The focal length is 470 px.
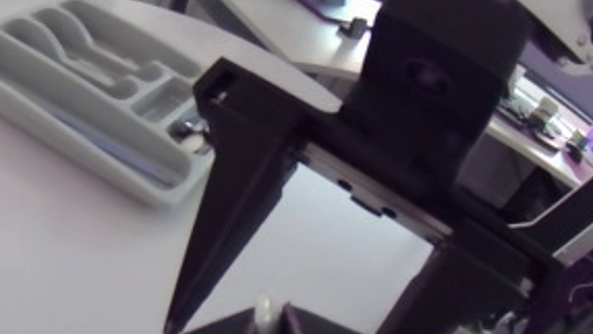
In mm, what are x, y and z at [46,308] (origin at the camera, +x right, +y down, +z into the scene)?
(-203, 113, 332)

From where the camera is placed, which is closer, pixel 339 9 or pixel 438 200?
pixel 438 200

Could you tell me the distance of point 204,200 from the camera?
6.54 inches

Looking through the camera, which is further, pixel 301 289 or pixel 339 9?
pixel 339 9

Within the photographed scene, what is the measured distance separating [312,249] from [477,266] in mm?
388

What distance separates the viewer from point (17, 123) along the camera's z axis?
462 millimetres

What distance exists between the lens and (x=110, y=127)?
0.516 metres

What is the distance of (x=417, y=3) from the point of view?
124 mm

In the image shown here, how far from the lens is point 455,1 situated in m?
0.123

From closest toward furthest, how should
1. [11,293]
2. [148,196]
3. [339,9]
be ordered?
1. [11,293]
2. [148,196]
3. [339,9]

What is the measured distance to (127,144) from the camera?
51.9 centimetres

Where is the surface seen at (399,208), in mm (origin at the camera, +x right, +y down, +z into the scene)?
(38, 15, 172)

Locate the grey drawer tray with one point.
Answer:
(75, 77)

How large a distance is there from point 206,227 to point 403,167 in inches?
2.85

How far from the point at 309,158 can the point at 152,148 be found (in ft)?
1.218

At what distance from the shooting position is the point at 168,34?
0.818 meters

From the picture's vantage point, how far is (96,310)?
1.160 feet

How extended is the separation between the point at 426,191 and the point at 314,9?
1.267 meters
